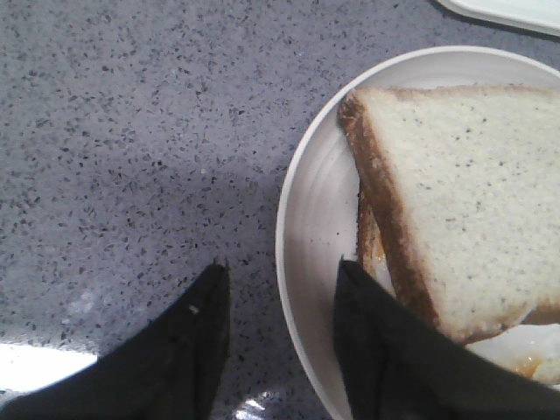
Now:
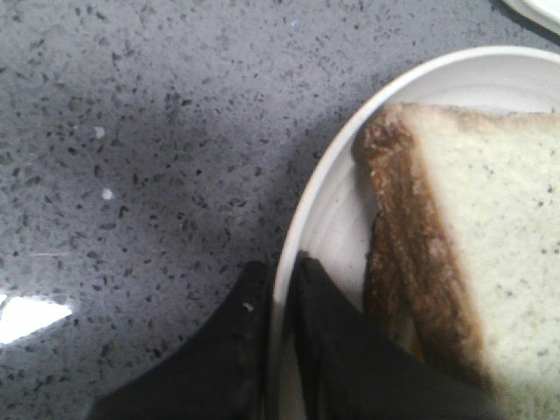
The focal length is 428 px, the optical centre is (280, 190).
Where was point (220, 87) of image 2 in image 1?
[260, 100]
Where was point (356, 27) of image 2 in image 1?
[343, 48]
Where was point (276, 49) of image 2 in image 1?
[292, 71]
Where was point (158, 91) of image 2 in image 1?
[224, 108]
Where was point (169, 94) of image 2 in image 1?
[230, 109]
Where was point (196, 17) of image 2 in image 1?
[240, 62]
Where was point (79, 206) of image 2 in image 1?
[189, 180]
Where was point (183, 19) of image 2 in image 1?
[232, 65]
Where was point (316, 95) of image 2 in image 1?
[323, 95]
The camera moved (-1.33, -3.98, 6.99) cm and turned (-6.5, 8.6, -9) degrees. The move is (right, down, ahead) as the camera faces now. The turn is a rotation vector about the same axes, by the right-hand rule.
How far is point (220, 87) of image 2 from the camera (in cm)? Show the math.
Same point in image 1: (260, 100)
Lens distortion: small
With the camera's turn undone = (260, 100) rotated by (6.5, -8.6, 9) degrees = (212, 39)
Disparity in y = 39 - 87 = -48 px
Pixels from centre = 39 - 190 = -151 px
Depth = (focal length · move down - pixels from centre · move ahead) / disparity = (428 · (-3.98) - (-151) · 6.99) / (-48) = (-1703.44 - (-1055.49)) / (-48) = -647.95 / (-48) = 13.5 cm
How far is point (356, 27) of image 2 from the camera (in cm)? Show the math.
Same point in image 1: (343, 48)
Lens distortion: small
With the camera's turn undone = (343, 48) rotated by (6.5, -8.6, 9) degrees = (306, 2)
Disparity in x = 306 - 356 = -50 px
Pixels from centre = 306 - 280 = 26 px
Depth = (focal length · move right - pixels from centre · move ahead) / disparity = (428 · (-1.33) - 26 · 6.99) / (-50) = (-569.24 - 181.74) / (-50) = -750.98 / (-50) = 15.0 cm
